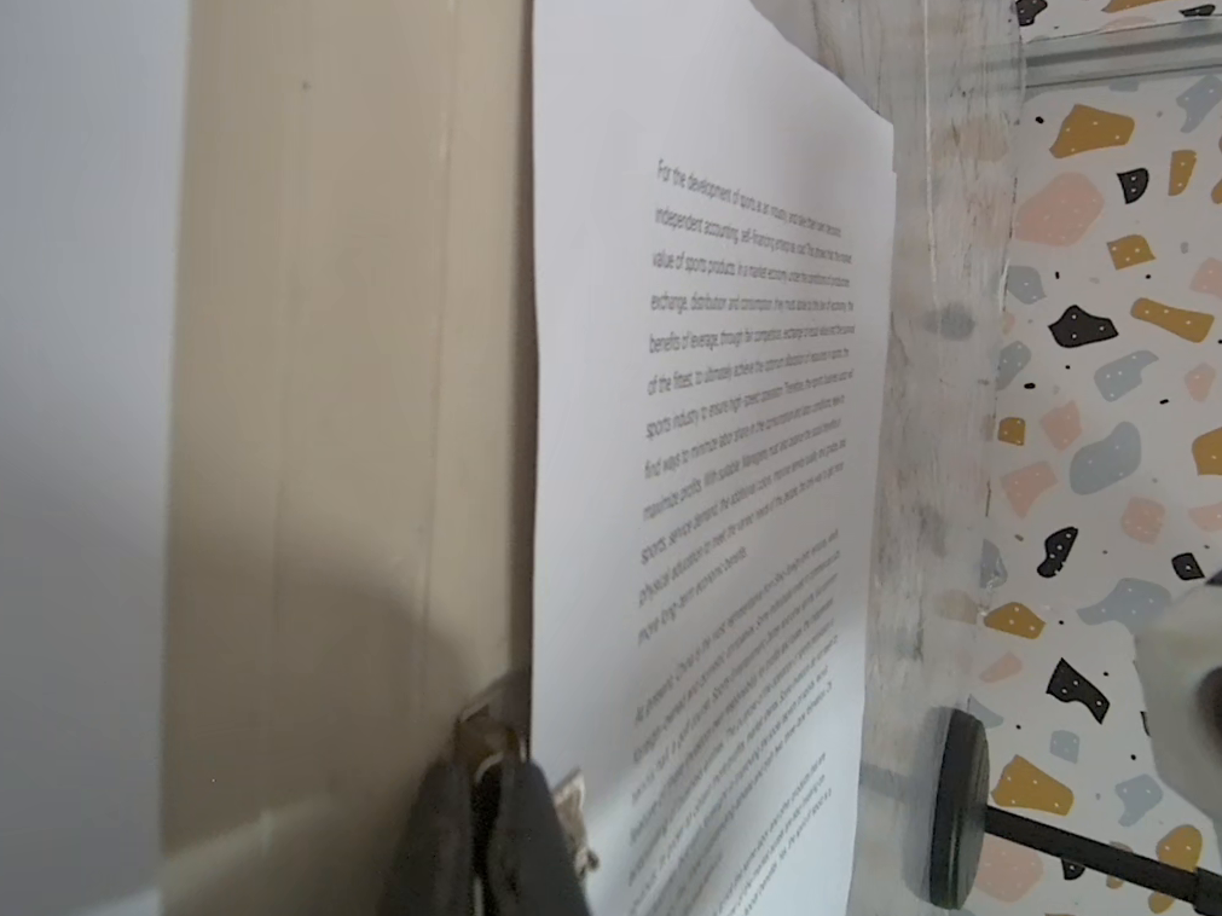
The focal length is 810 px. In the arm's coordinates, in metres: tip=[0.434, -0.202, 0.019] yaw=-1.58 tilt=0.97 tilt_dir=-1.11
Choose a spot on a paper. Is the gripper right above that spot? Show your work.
Paper: at (712, 156)
Going straight down, the gripper lands at: (442, 804)
Offset right in the image: about 0.076 m
Offset up in the image: about 0.080 m
Image right, in the arm's axes = (cos(yaw), sin(yaw)) = (cos(-1.58), sin(-1.58)) = (-0.009, -1.000)
Image up, in the arm's axes = (-sin(yaw), cos(yaw)) = (1.000, -0.009)
Move = offset right * image right + offset up * image up = 0.076 * (-0.009, -1.000) + 0.080 * (1.000, -0.009) = (0.079, -0.077) m
New position = tip + move = (0.434, -0.202) + (0.079, -0.077) = (0.513, -0.279) m
Length of the move = sqrt(0.079^2 + (-0.077)^2) = 0.110 m
Lined up (within 0.02 m)? 0.110 >= 0.02, so no
